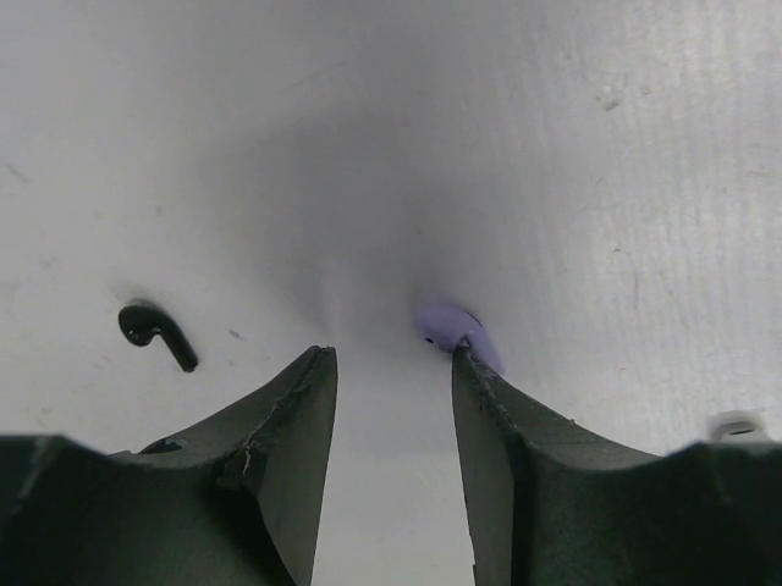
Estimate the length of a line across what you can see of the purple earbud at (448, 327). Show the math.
True size ≈ 2.8 cm
Edge pixels: (417, 312), (498, 353)
Size in the image = √((498 − 417)² + (353 − 312)²) = 91 px
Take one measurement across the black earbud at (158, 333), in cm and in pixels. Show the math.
True size ≈ 2.8 cm
Edge pixels: (120, 313), (193, 351)
Size in the image = √((193 − 120)² + (351 − 313)²) = 82 px
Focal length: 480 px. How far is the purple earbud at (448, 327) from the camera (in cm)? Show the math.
Distance from the camera = focal length × true size ÷ size in the image = 480 × 2.8 ÷ 91 = 14.8 cm
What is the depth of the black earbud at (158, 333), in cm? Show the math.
Distance from the camera = focal length × true size ÷ size in the image = 480 × 2.8 ÷ 82 = 16.4 cm
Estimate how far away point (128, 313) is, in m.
0.168
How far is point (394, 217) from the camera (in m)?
0.135
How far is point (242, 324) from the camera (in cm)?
16.7
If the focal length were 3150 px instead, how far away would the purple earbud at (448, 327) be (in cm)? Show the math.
Distance from the camera = focal length × true size ÷ size in the image = 3150 × 2.8 ÷ 91 = 96.9 cm
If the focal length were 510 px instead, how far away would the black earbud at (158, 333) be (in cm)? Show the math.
Distance from the camera = focal length × true size ÷ size in the image = 510 × 2.8 ÷ 82 = 17.4 cm
